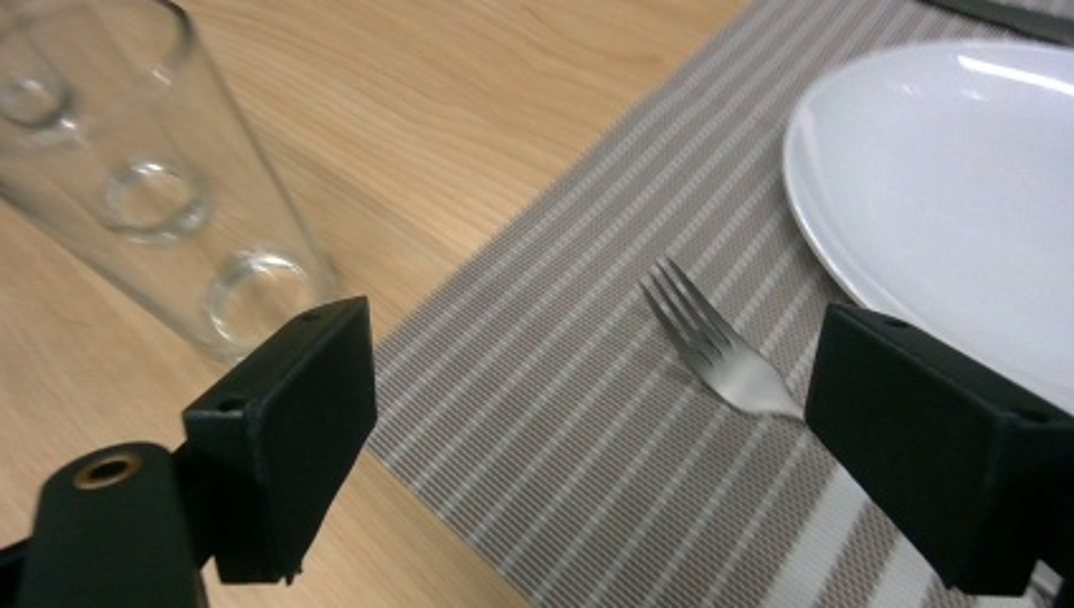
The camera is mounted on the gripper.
Before I go further, how long is the fork? Give it in cm. Round it.
=> About 7cm
Please tell me whether the knife or the fork is farther from the camera.
=> The knife
